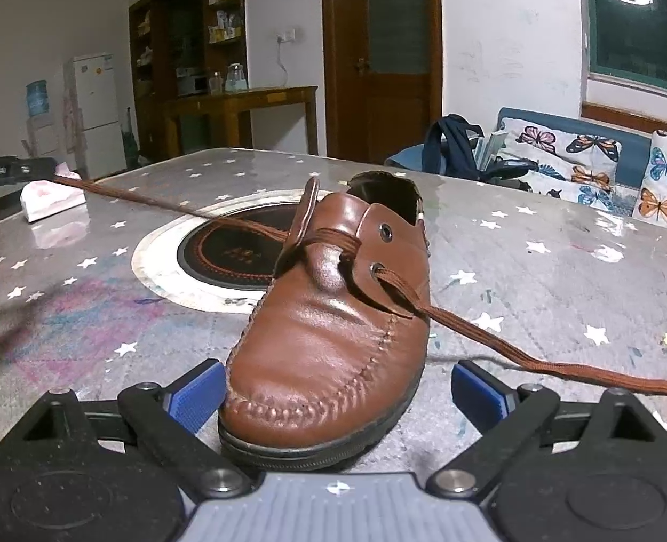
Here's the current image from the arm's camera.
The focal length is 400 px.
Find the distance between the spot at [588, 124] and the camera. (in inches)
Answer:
57.7 inches
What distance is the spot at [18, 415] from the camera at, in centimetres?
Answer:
18.5 centimetres
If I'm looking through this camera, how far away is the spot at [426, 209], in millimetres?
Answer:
486 millimetres
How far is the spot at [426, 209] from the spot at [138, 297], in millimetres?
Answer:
348 millimetres
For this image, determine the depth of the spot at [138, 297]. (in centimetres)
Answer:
31.9 centimetres
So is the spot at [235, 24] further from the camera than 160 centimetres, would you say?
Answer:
Yes
